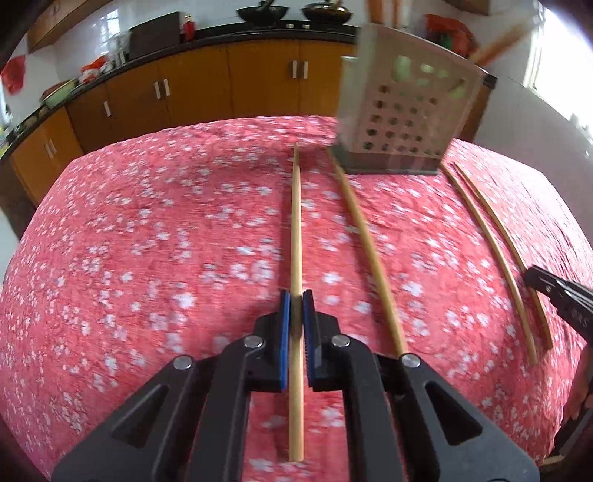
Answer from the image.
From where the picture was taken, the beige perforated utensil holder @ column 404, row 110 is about 0.155 m away.
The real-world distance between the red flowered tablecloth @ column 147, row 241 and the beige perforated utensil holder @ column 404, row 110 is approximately 0.234 m.
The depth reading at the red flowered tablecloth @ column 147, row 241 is 0.149 m.
